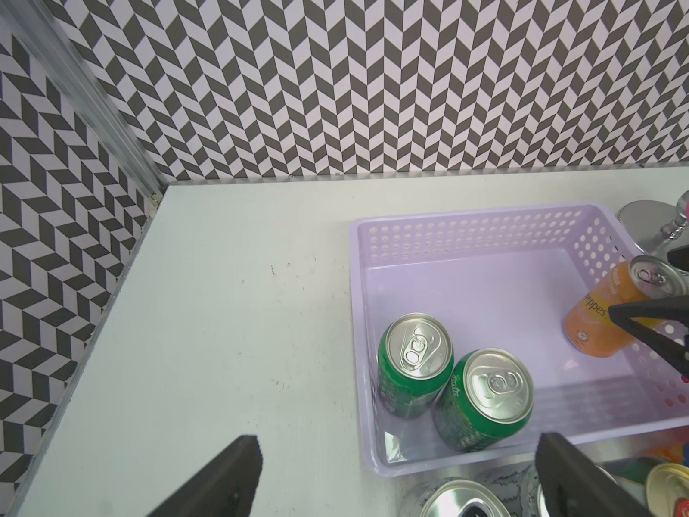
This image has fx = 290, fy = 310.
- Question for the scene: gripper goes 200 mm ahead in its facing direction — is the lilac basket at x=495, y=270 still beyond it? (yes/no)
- Yes
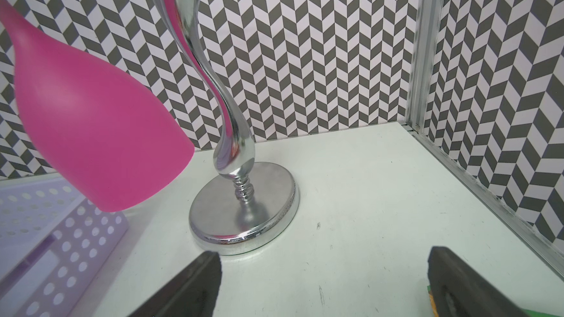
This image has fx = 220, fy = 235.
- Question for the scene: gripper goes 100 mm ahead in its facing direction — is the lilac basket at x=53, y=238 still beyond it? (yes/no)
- No
